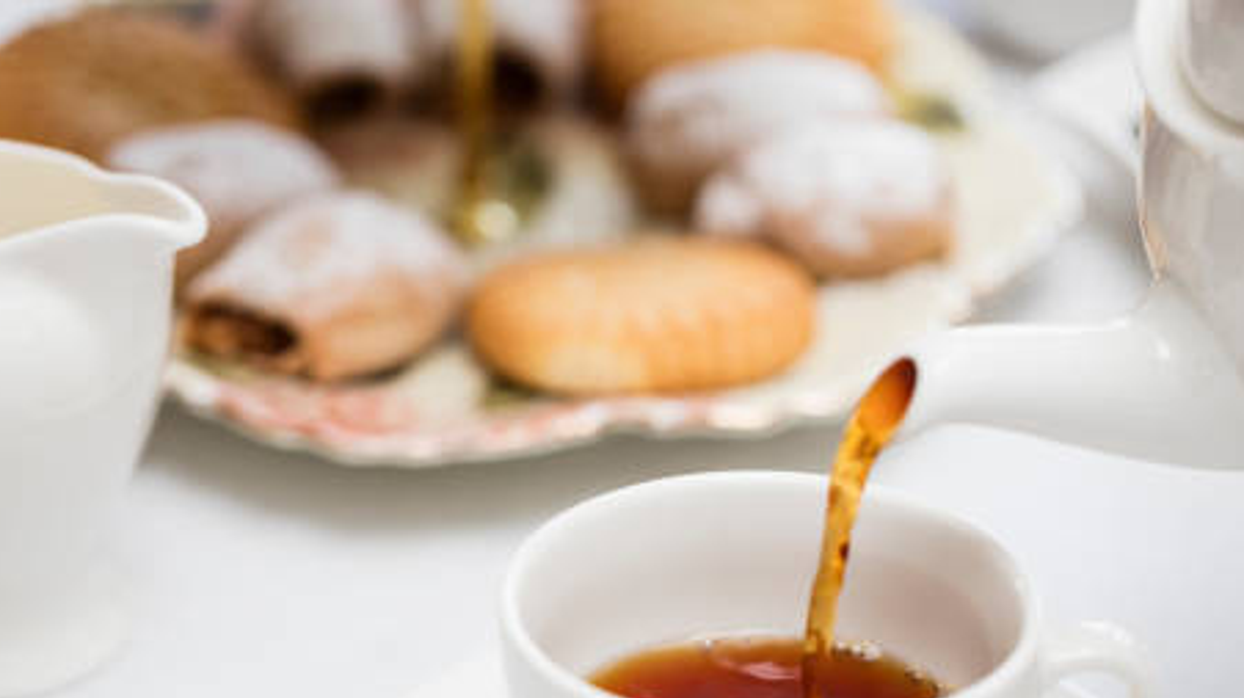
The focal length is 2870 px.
What's the z-distance of the rolled pastry near x=329, y=288 from the camera?
a) 38.1 cm b) 69.5 cm
Answer: b
How far is the oval cookie near x=644, y=318 from me, looking through this camera?
a) 112.0 cm b) 69.0 cm
Answer: b
Work out how far the teapot spout near x=1107, y=387 is from the camera's viewpoint.
a) 93.9 cm b) 25.2 cm c) 181.1 cm d) 48.7 cm
Answer: d
does the camera sit more than 50 cm from the surface at x=503, y=122
a) No b) Yes
Answer: b
I'd like the distance from the camera to the surface at x=462, y=473.
a) 42.8 cm b) 67.3 cm c) 27.2 cm d) 105.8 cm
Answer: b
From the rolled pastry near x=329, y=288, how far is the teapot spout near x=1107, y=387?
a) 26.4 cm b) 13.9 cm c) 50.0 cm
Answer: a
which of the surface at x=610, y=299 and the surface at x=26, y=451 does the camera see from farther away
a) the surface at x=26, y=451 b) the surface at x=610, y=299
Answer: b
In three-dimensional space, how far apart are the surface at x=610, y=299 and the oval cookie near x=644, y=318?
Answer: 1.1 cm
